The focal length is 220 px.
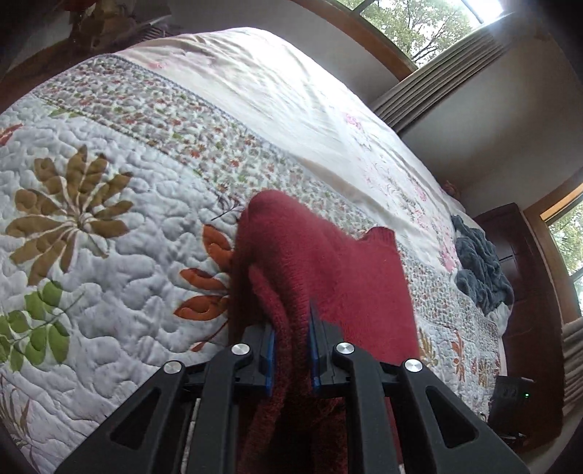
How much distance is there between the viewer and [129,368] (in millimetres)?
98

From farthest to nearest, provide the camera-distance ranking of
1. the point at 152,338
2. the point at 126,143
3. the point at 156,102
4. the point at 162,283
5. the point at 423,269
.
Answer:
the point at 423,269, the point at 156,102, the point at 126,143, the point at 162,283, the point at 152,338

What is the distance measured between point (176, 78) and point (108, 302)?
14.57 inches

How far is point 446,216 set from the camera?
91.6cm

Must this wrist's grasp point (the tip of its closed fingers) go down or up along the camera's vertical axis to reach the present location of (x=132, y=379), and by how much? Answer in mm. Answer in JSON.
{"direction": "down", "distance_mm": 48}

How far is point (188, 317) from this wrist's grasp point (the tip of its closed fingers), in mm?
81

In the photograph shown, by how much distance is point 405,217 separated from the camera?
574 millimetres

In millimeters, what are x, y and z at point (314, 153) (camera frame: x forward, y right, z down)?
(407, 44, -184)

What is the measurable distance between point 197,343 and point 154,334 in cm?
3.4

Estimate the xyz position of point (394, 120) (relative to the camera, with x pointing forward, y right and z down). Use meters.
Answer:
(1.297, 0.737, -0.912)

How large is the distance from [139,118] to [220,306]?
0.24 metres

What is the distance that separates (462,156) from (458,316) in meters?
1.64

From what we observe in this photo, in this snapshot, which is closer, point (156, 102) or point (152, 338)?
point (152, 338)

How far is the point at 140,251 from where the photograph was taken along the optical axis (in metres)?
0.14

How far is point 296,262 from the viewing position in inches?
4.66

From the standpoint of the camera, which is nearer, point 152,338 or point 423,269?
point 152,338

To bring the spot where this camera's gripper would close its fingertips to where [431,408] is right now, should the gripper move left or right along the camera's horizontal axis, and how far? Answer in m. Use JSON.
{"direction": "right", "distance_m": 0.041}

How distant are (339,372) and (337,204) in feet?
1.12

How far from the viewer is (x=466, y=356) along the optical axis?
0.48 m

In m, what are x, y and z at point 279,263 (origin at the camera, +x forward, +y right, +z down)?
(0.114, -0.006, 0.008)

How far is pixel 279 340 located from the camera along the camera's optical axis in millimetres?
91

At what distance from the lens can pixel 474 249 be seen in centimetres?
79.6

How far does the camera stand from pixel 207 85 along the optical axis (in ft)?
1.02

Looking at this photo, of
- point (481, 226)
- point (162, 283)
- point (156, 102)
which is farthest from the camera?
point (481, 226)

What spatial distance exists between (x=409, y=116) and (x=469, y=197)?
100.6 centimetres

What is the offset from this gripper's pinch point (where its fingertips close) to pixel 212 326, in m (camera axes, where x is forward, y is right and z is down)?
(0.028, -0.061, 0.026)
